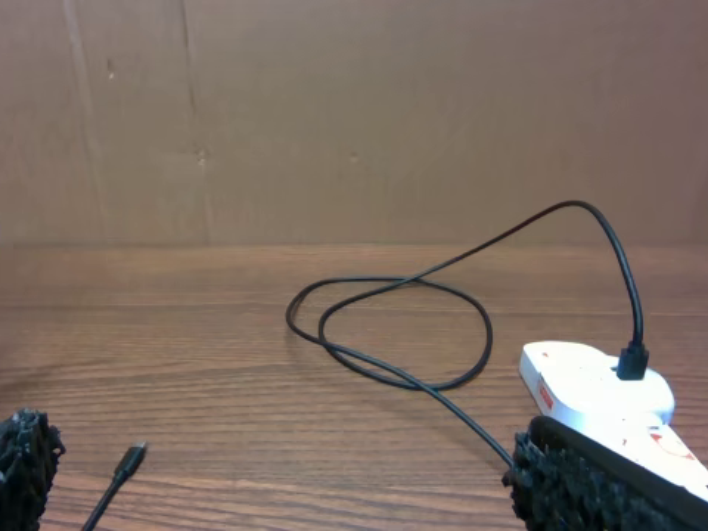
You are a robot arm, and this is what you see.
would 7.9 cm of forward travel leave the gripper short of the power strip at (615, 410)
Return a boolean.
True
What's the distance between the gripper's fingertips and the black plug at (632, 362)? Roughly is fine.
28 cm.
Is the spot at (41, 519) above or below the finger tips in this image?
Below.
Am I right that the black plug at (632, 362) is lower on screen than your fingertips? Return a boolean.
False.
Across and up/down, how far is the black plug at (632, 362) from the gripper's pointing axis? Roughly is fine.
20 cm right, 10 cm down.
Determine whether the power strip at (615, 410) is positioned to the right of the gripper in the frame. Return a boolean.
True
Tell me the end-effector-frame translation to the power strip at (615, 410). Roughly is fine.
18 cm right, 12 cm down, 14 cm forward.
